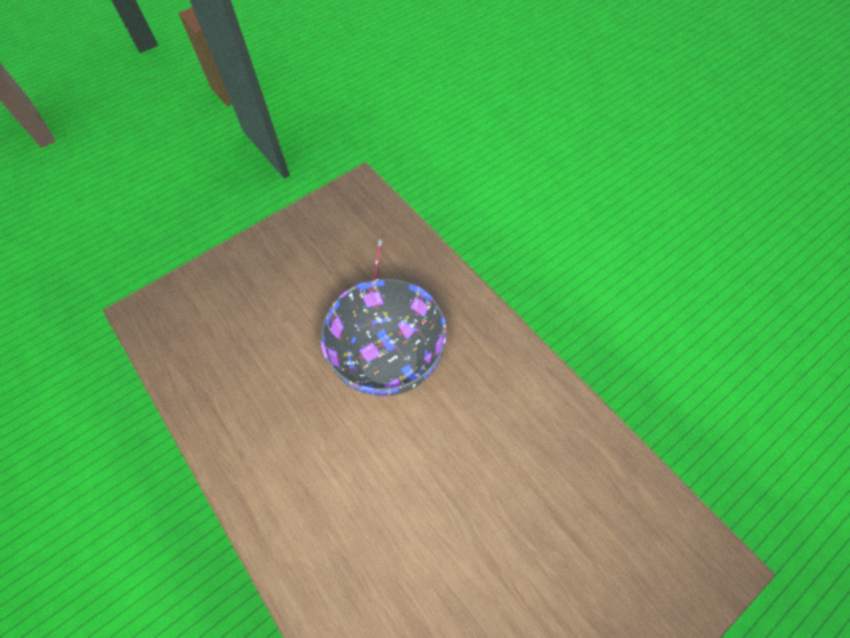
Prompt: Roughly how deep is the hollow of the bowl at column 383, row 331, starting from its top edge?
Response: about 4.1 inches

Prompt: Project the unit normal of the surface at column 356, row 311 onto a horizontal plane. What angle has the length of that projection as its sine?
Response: about 66 deg

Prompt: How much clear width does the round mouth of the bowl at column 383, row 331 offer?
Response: about 7.9 inches

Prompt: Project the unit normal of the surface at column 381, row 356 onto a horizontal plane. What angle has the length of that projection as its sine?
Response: about 0 deg

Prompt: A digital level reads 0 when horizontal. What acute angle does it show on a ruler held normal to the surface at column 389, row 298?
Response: about 21 deg

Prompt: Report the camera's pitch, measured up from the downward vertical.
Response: about 28 deg

